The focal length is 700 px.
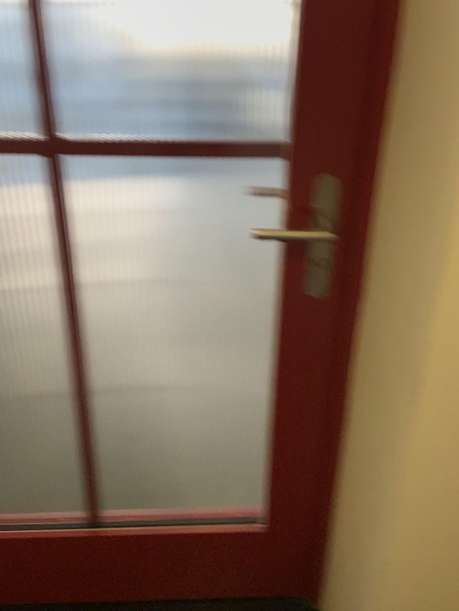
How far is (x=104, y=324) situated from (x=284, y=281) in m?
1.52

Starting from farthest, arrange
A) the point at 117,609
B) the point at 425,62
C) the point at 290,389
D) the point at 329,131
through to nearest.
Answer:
the point at 117,609 > the point at 290,389 > the point at 329,131 > the point at 425,62

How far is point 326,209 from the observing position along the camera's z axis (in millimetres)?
1106

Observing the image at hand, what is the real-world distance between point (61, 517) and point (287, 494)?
1.67ft

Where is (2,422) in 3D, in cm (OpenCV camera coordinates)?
(-69, 36, 216)

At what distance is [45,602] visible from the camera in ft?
5.41

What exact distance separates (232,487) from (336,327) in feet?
3.03

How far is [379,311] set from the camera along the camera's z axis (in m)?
1.04

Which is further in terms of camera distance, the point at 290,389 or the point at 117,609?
the point at 117,609

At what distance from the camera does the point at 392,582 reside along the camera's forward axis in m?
1.13

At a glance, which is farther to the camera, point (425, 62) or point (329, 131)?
point (329, 131)

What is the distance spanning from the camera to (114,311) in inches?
107

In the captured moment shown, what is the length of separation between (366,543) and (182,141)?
0.72 metres

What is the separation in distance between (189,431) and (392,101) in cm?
142

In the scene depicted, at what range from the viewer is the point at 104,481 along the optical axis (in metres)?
2.01

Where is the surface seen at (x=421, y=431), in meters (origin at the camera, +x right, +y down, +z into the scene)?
(0.26, 0.17, 0.95)

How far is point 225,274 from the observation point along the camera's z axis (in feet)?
9.61

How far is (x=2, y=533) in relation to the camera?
5.06 ft

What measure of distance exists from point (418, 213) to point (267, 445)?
721mm

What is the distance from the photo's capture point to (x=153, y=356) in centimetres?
245

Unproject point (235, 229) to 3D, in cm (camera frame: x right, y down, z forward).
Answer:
(3, -36, 325)

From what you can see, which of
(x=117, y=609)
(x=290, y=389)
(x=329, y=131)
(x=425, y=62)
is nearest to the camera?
(x=425, y=62)
